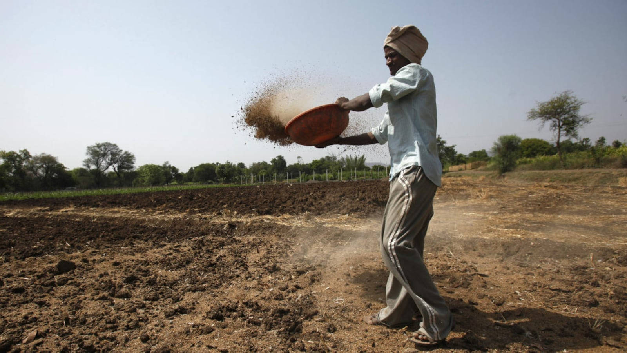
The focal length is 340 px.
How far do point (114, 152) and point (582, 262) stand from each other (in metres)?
90.6

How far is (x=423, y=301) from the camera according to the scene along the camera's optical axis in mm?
1796

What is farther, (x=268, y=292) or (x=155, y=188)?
(x=155, y=188)

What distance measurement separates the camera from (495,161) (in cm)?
2633

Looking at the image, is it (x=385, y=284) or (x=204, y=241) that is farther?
(x=204, y=241)

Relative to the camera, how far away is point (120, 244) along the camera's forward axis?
4516 millimetres

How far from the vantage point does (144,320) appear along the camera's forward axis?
89.2 inches

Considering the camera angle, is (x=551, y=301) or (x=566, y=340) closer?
(x=566, y=340)

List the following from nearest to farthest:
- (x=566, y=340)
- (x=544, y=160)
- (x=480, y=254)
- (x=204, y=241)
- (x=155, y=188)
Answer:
1. (x=566, y=340)
2. (x=480, y=254)
3. (x=204, y=241)
4. (x=544, y=160)
5. (x=155, y=188)

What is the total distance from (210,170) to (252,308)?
65.7m

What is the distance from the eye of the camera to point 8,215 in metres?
11.0

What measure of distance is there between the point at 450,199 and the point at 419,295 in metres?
7.43

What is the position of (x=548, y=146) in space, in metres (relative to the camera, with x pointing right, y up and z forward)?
(34.71, 4.43, 50.12)

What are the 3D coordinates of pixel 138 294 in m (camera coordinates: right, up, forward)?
(-1.41, -0.95, 2.72)

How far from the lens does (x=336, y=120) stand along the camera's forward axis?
2.44m

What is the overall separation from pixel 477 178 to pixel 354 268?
63.7ft

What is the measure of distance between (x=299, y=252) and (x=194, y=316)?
1689mm

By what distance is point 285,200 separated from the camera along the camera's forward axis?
335 inches

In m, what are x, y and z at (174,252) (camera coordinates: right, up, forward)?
(-1.64, -0.90, 4.01)

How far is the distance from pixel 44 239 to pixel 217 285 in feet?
13.7

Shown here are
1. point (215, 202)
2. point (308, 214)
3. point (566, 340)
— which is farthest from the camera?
point (215, 202)

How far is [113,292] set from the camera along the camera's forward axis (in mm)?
2740

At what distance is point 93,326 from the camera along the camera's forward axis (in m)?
2.19
